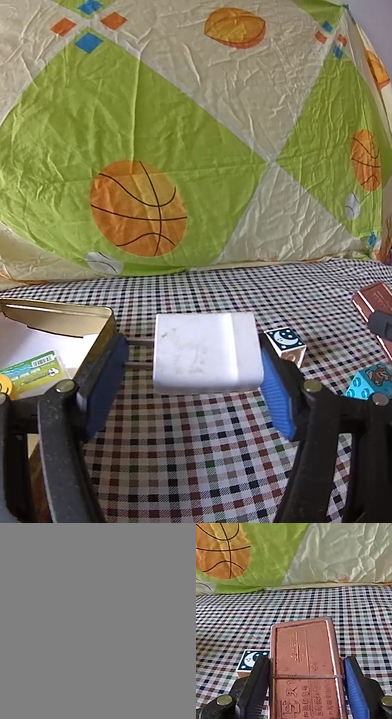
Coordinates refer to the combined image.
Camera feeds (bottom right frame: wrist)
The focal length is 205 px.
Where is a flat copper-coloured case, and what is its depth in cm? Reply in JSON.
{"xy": [305, 679], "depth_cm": 10.8}
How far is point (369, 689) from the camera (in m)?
0.085
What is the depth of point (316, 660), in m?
0.115
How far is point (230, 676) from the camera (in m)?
0.228
